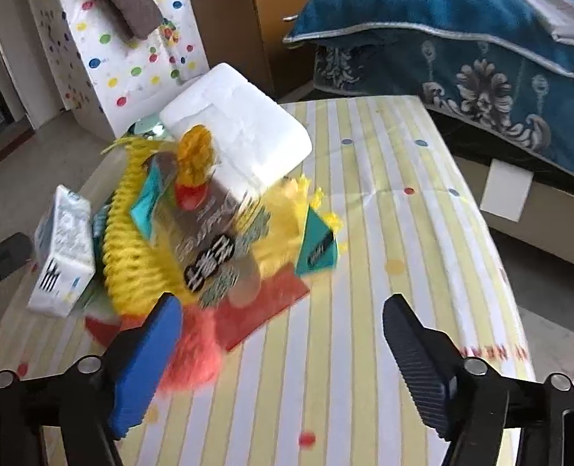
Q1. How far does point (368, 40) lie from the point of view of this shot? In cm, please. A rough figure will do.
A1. Around 42 centimeters.

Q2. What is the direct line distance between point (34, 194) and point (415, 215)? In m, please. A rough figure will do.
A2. Around 1.75 meters.

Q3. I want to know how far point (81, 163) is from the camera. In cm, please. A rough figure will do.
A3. Around 138 centimeters.

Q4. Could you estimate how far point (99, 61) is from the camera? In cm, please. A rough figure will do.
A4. Around 107 centimeters.

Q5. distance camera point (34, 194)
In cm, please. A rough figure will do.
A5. Around 130 centimeters.

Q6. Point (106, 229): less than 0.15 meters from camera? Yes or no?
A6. No.

